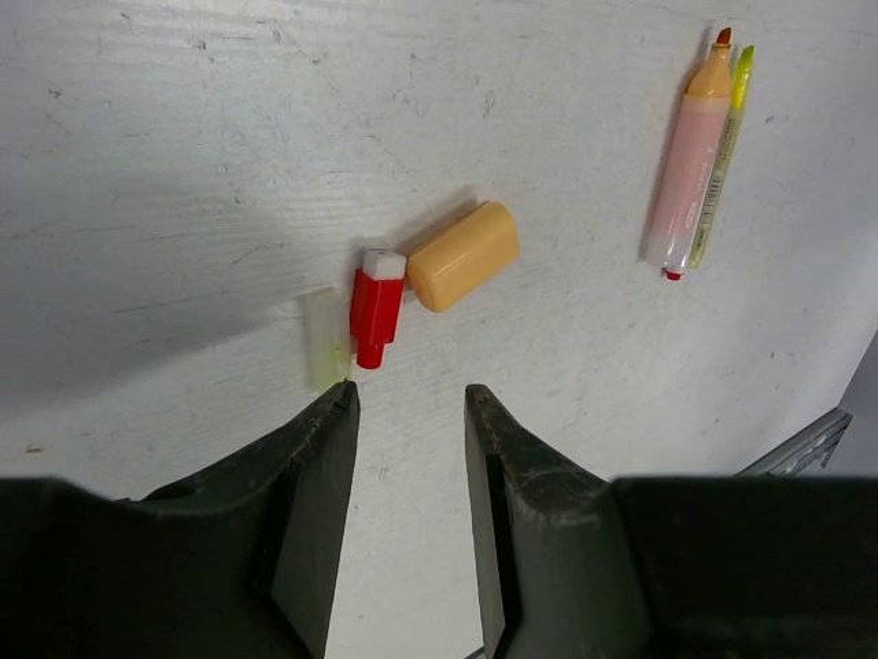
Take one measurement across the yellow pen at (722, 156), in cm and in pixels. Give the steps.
Actual size ≈ 10.5 cm
Endpoints: (696, 267), (750, 45)
Apparent size = √((750 − 696)² + (267 − 45)²) = 228 px
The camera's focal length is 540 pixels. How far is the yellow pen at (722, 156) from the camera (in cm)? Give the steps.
Distance from the camera = focal length × actual size / apparent size = 540 × 10.5 / 228 = 24.9 cm
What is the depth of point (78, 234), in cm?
12.9
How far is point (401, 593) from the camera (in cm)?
28.4
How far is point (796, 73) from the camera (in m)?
0.278
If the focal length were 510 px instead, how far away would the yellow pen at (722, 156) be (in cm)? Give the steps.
Distance from the camera = focal length × actual size / apparent size = 510 × 10.5 / 228 = 23.5 cm
